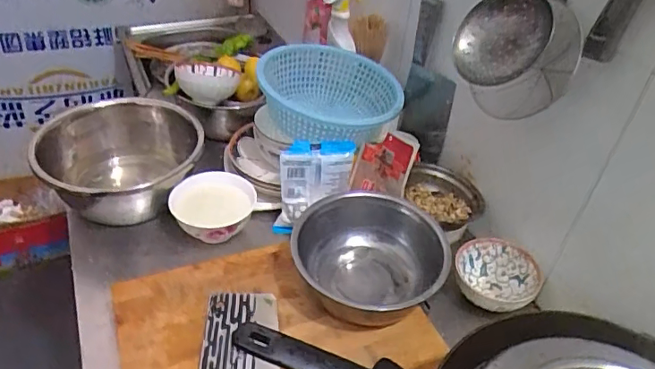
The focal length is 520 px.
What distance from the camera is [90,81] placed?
1.572m

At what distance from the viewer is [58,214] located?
5.376 feet

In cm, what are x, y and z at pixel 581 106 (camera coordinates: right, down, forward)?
(29.1, -9.0, 59.8)

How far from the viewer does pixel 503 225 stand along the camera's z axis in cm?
77.6

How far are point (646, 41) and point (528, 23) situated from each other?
0.121 m

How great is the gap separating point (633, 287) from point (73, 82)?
1539 millimetres

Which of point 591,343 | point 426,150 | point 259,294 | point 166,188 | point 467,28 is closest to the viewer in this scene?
point 591,343

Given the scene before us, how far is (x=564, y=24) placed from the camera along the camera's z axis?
616mm

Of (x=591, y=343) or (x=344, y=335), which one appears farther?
(x=344, y=335)

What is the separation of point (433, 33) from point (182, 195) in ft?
1.662

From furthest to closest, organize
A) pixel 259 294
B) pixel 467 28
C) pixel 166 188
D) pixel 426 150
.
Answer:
pixel 426 150 → pixel 166 188 → pixel 259 294 → pixel 467 28

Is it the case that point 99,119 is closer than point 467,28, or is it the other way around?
point 467,28

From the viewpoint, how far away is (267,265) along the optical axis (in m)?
0.742

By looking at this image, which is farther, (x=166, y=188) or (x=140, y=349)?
(x=166, y=188)

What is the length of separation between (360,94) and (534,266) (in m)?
0.414

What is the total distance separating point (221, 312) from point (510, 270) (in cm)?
41.6

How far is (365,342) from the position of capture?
0.654m

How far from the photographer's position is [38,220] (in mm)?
1656

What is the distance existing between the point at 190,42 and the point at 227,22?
11.6cm

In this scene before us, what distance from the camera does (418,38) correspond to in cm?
82.4

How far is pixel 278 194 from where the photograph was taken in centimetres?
85.2

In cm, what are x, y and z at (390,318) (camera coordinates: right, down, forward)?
(8.2, 17.3, 67.4)

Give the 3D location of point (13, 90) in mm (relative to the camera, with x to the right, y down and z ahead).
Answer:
(-920, -277, 1530)
